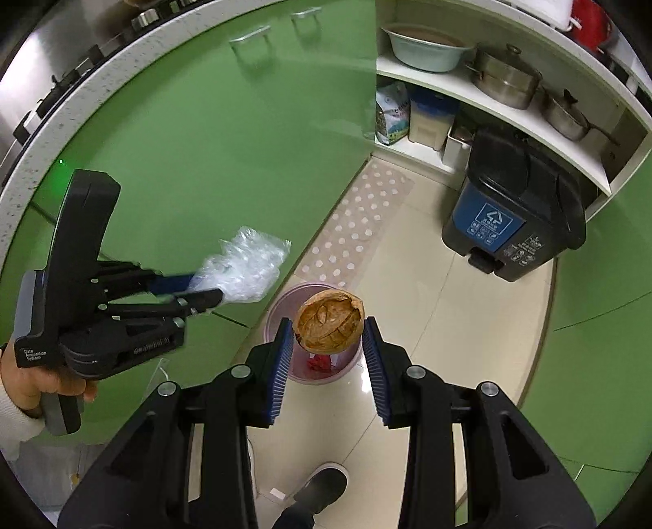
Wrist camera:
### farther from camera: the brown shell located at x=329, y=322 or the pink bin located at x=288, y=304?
pink bin

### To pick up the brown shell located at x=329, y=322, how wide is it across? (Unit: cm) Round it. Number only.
3

